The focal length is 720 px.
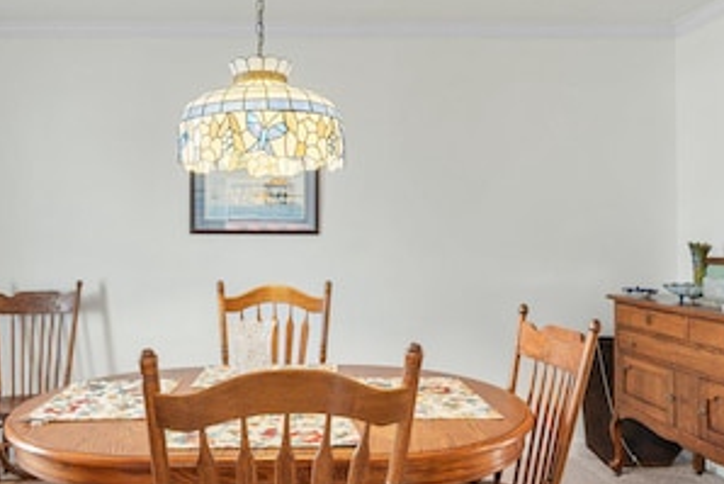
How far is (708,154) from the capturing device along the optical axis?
4008 millimetres

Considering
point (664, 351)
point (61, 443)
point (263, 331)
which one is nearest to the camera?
point (61, 443)

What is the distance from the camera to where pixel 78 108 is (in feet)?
12.4

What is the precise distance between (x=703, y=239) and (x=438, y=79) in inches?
64.9

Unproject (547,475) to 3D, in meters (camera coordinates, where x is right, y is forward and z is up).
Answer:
(0.50, 2.08, -0.64)

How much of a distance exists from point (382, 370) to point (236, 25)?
2176 millimetres

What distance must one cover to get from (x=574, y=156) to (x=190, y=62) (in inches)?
87.4

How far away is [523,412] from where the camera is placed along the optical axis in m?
2.12

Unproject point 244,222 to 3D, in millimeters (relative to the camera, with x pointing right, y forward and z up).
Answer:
(-667, 3932, 113)

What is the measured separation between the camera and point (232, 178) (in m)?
3.89

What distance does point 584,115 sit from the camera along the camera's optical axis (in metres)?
4.19

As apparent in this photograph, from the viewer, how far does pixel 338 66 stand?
13.1 feet

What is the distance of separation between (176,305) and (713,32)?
3197 millimetres

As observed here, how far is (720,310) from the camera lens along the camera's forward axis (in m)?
3.11

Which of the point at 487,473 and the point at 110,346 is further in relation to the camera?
the point at 110,346

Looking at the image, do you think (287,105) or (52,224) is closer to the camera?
(287,105)

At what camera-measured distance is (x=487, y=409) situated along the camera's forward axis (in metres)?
2.14

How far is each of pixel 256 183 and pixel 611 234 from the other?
2016 millimetres

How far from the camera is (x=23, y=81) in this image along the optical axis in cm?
374

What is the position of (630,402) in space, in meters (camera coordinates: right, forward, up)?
(1.26, 3.64, -0.76)

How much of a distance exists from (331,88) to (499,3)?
0.98 m

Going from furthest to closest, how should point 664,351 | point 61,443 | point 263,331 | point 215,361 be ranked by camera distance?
point 215,361 > point 664,351 > point 263,331 > point 61,443

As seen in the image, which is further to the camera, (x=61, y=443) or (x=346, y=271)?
(x=346, y=271)
